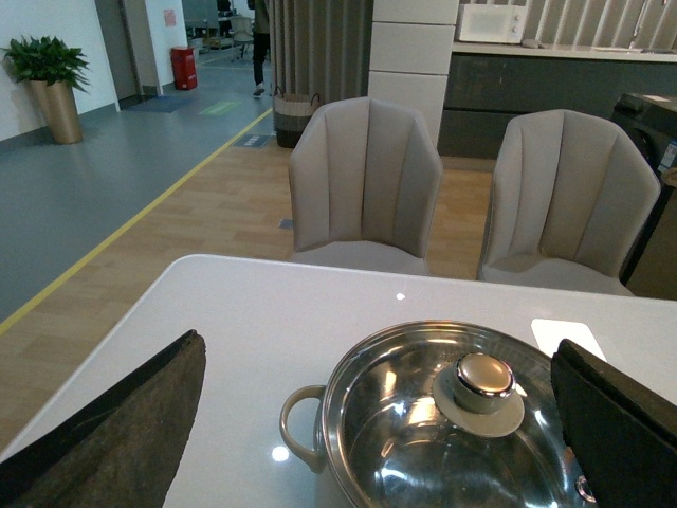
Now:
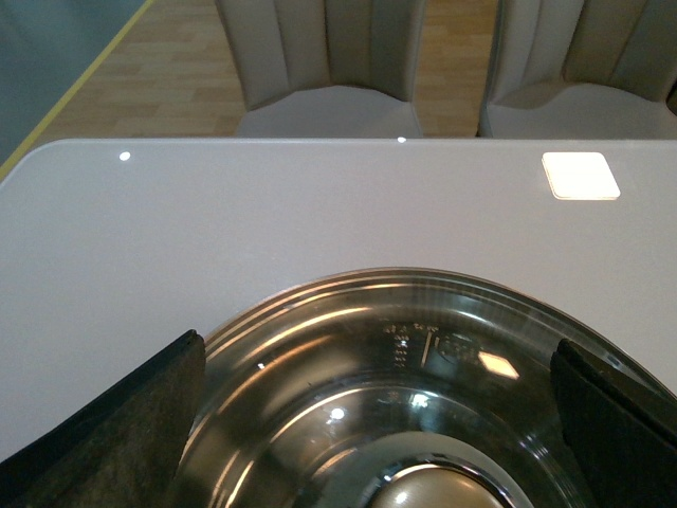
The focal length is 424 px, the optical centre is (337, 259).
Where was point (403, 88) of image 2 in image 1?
[418, 248]
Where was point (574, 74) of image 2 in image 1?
[548, 251]
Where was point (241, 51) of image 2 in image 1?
[300, 209]
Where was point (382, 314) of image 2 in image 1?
[444, 342]
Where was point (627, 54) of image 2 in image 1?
[585, 241]
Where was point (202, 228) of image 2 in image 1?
[301, 317]
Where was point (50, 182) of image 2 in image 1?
[192, 279]
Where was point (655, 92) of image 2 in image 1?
[609, 270]
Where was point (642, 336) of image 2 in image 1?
hidden
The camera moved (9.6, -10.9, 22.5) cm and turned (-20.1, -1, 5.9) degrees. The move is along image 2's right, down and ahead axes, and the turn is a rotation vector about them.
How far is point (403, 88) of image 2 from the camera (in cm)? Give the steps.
Match in image 1: (418, 248)
Lens distortion: small
With the camera's turn undone = (418, 248) rotated by (20.1, 1, -5.9) degrees = (423, 81)
Shift in x = 423 − 403 = 20 px
Pixels from centre = 423 − 337 = 86 px
Depth = (focal length × move right − pixels from centre × move ahead) ÷ shift = (424 × 9.6 − 86 × 22.5) ÷ 20 = (4070.4 − 1935) ÷ 20 = 2135.4 ÷ 20 = 106.8 cm
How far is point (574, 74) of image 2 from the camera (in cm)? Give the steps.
Match in image 1: (548, 251)
Lens distortion: small
With the camera's turn undone = (548, 251) rotated by (20.1, 1, -5.9) degrees = (565, 69)
Shift in x = 565 − 574 = -9 px, too small to triangulate
Estimated depth ≈ 108.1 cm
